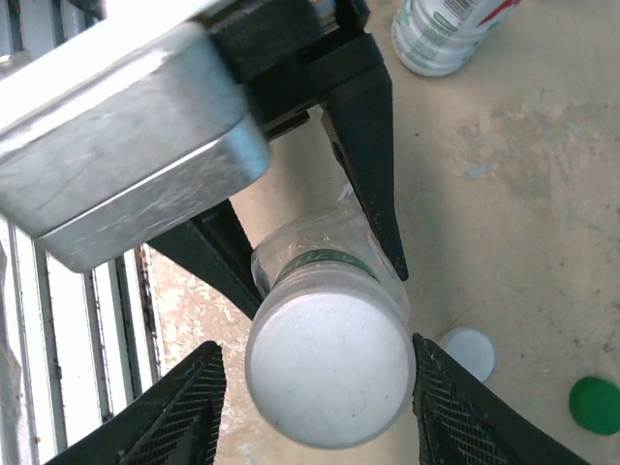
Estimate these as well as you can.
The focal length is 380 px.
Input: Splitting the picture with one vertical line so the white cap seen at column 330, row 358 and the white bottle seen at column 438, row 34 land on different sides, which side gets the white cap seen at column 330, row 358: right or left?
A) right
B) left
Output: B) left
Input: From the camera's view, is it untrue that the white bottle seen at column 438, row 34 is not to the left of the white cap seen at column 330, row 358?
A) yes
B) no
Output: B) no
Input: If a depth map placed the white cap seen at column 330, row 358 at the distance where the white bottle seen at column 438, row 34 really is, would the mapped distance for the white cap seen at column 330, row 358 be too low or too high?
A) too high
B) too low
Output: A) too high
Input: With the camera turning leftward, would whatever is at the centre of the current view leave the shot earlier or later than the dark green cap seen at column 595, row 397?
A) earlier
B) later
Output: B) later
